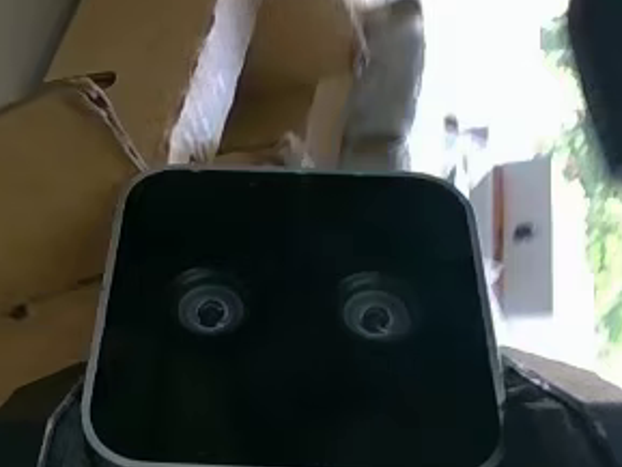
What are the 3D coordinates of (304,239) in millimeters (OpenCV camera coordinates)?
(-1, 1, 101)

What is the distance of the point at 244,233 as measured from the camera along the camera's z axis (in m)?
0.10

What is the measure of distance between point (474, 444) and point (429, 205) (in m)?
0.03

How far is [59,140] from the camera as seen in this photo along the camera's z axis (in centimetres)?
10.3

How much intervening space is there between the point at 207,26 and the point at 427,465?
3.61 inches

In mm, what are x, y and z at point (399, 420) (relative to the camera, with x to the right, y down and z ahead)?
(9, 19, 86)

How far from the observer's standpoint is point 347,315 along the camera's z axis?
0.10 metres

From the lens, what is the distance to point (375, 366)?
3.57 inches

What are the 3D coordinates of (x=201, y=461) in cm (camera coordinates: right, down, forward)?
(-1.1, 2.2, 8.1)

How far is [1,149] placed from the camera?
0.10m

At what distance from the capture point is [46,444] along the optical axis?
72 mm

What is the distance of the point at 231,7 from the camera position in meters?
0.16

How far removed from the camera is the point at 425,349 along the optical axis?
0.303 ft

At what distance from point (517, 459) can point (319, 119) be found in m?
0.14

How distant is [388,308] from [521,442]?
0.02 metres

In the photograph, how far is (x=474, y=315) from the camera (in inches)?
3.76
